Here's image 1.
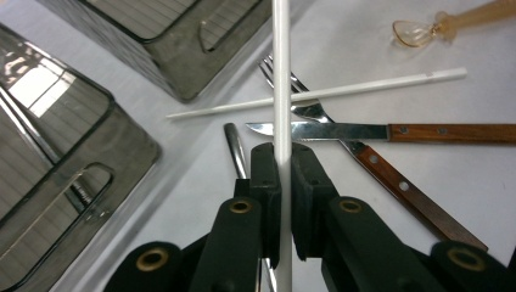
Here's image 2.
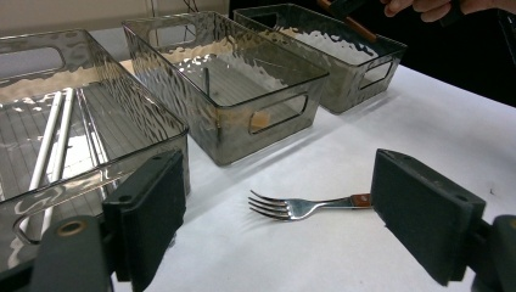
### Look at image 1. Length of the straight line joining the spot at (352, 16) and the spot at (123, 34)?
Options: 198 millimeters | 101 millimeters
198 millimeters

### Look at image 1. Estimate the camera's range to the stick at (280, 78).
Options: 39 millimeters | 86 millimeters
86 millimeters

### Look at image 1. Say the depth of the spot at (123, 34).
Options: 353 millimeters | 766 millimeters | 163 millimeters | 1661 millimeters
163 millimeters

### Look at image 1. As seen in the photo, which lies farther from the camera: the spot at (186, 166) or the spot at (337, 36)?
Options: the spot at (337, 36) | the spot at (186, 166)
the spot at (337, 36)

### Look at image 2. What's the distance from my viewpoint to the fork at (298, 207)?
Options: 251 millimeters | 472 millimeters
251 millimeters

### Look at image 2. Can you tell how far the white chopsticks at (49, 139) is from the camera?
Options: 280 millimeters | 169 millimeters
280 millimeters

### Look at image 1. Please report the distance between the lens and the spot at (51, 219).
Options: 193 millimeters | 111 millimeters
193 millimeters

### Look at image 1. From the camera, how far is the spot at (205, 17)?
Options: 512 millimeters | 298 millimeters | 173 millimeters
173 millimeters

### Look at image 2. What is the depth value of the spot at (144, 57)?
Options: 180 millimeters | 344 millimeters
344 millimeters

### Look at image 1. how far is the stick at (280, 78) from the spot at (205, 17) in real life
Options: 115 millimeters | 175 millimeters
115 millimeters

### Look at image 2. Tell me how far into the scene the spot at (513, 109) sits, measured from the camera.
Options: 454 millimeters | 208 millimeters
454 millimeters

